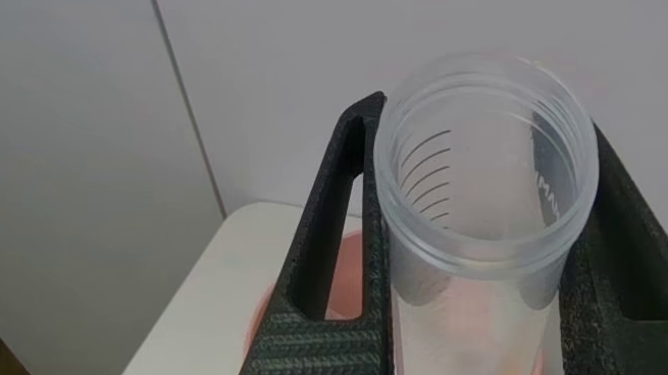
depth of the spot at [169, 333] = 45.8 centimetres.
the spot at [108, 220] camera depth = 61.4 centimetres.
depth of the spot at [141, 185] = 55.7 centimetres.
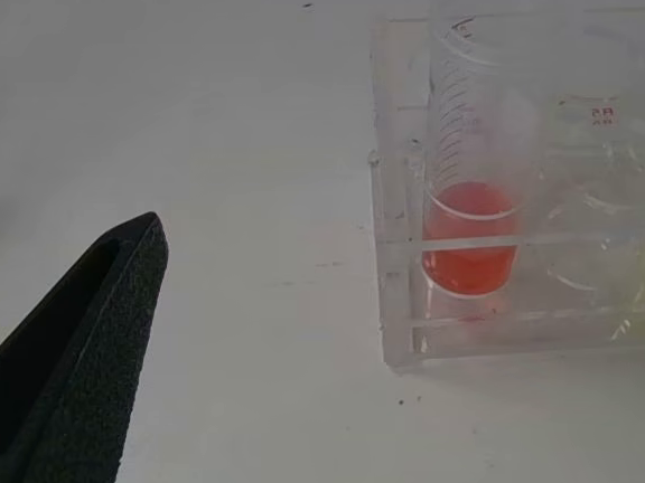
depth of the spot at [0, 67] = 32.7 centimetres.
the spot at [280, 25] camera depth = 32.9 centimetres.
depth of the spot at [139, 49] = 32.7 centimetres.
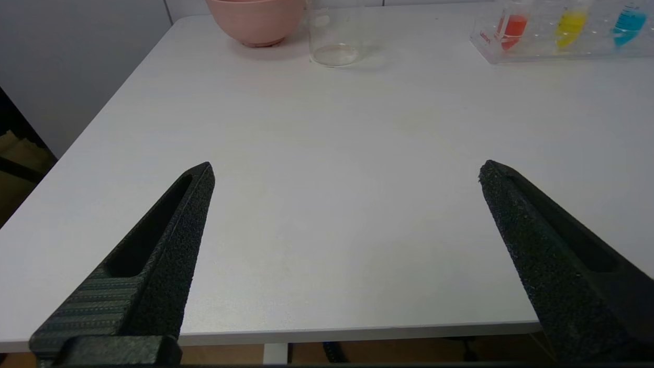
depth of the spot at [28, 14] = 61.5 centimetres.
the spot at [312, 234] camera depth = 26.0 centimetres.
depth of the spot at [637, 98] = 37.3 centimetres.
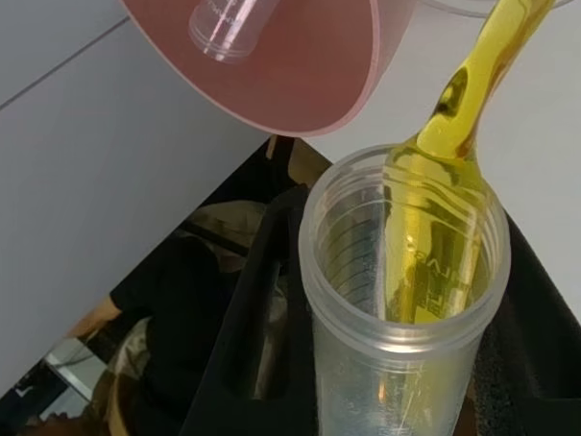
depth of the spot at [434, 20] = 28.0 centimetres.
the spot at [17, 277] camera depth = 55.1 centimetres.
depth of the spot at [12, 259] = 52.6 centimetres.
